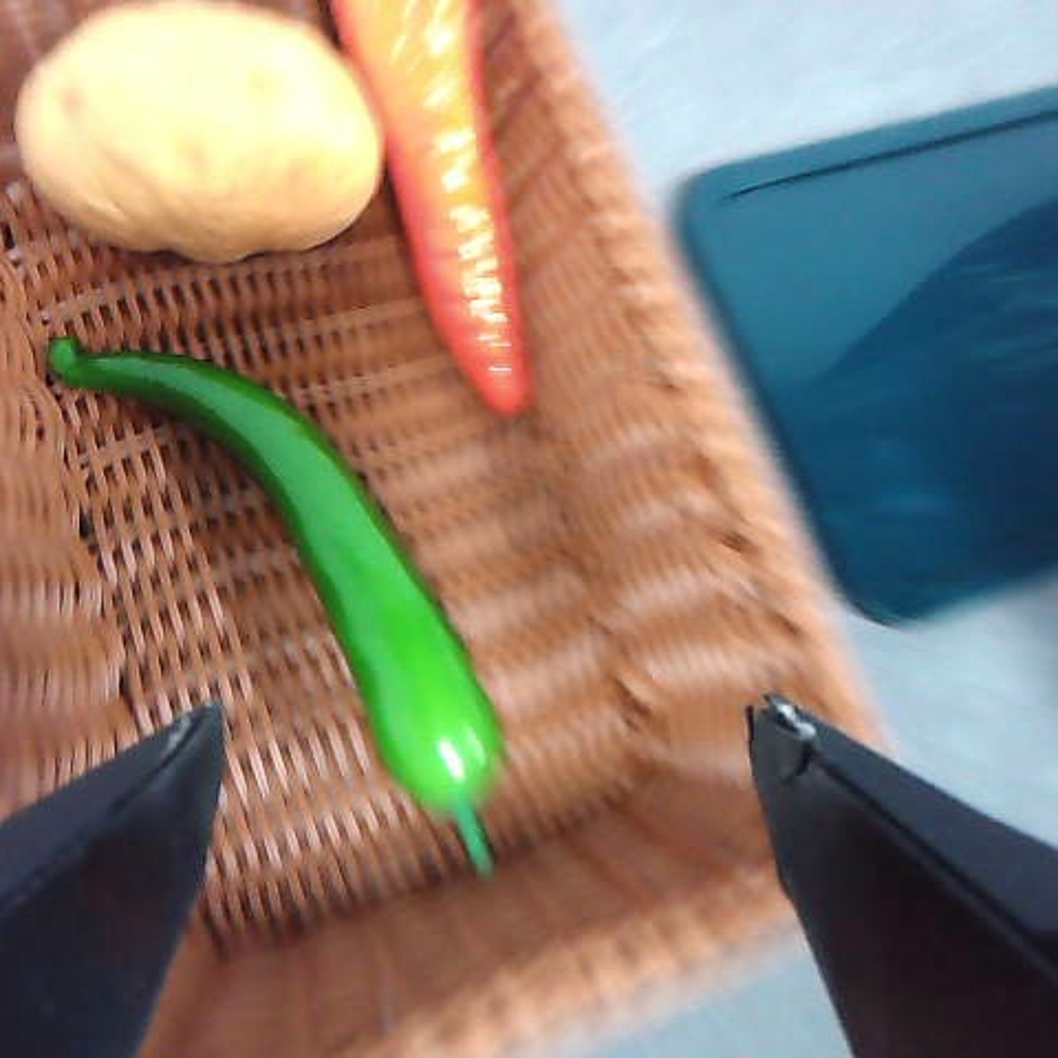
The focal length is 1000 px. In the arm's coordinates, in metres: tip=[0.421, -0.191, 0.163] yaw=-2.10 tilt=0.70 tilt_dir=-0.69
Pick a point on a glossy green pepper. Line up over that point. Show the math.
Glossy green pepper: pixel (333, 554)
Where the gripper would land: (433, 792)
Offset right in the picture ≈ -0.026 m
Offset up in the picture ≈ 0.056 m
Picture right, in the arm's axes = (cos(yaw), sin(yaw)) = (cos(-2.10), sin(-2.10)) = (-0.505, -0.863)
Picture up, in the arm's axes = (-sin(yaw), cos(yaw)) = (0.863, -0.505)
Move = offset right × picture right + offset up × picture up = -0.026 × (-0.505, -0.863) + 0.056 × (0.863, -0.505) = (0.061, -0.006) m
New position = tip + move = (0.421, -0.191) + (0.061, -0.006) = (0.482, -0.197) m
Distance to move = √(0.061² + (-0.006)²) = 0.061 m
Lined up before moving (within 0.02 m)? 0.061 ≥ 0.02, so no
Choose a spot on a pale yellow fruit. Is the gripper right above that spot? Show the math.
Pale yellow fruit: pixel (197, 128)
Where the gripper would land: (433, 792)
Offset right in the picture ≈ -0.061 m
Offset up in the picture ≈ 0.154 m
Picture right, in the arm's axes = (cos(yaw), sin(yaw)) = (cos(-2.10), sin(-2.10)) = (-0.505, -0.863)
Picture up, in the arm's axes = (-sin(yaw), cos(yaw)) = (0.863, -0.505)
Move = offset right × picture right + offset up × picture up = -0.061 × (-0.505, -0.863) + 0.154 × (0.863, -0.505) = (0.164, -0.025) m
New position = tip + move = (0.421, -0.191) + (0.164, -0.025) = (0.585, -0.216) m
Distance to move = √(0.164² + (-0.025)²) = 0.166 m
Lined up (within 0.02 m)? 0.166 ≥ 0.02, so no
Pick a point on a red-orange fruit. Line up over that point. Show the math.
Red-orange fruit: pixel (444, 199)
Where the gripper would land: (433, 792)
Offset right in the picture ≈ 0.000 m
Offset up in the picture ≈ 0.153 m
Picture right, in the arm's axes = (cos(yaw), sin(yaw)) = (cos(-2.10), sin(-2.10)) = (-0.505, -0.863)
Picture up, in the arm's axes = (-sin(yaw), cos(yaw)) = (0.863, -0.505)
Move = offset right × picture right + offset up × picture up = 0.000 × (-0.505, -0.863) + 0.153 × (0.863, -0.505) = (0.132, -0.077) m
New position = tip + move = (0.421, -0.191) + (0.132, -0.077) = (0.553, -0.268) m
Distance to move = √(0.132² + (-0.077)²) = 0.153 m
Lined up before moving (within 0.02 m)? 0.153 ≥ 0.02, so no
